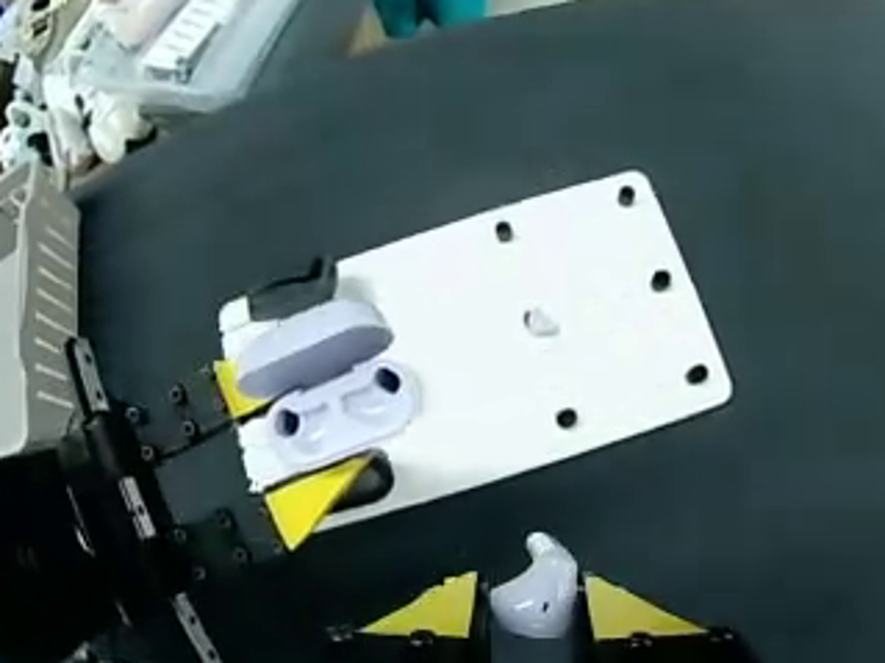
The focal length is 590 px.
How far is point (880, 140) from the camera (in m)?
0.378
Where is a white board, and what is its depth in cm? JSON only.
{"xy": [550, 320], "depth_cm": 31.7}
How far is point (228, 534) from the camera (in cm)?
16.7
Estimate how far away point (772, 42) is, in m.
0.401
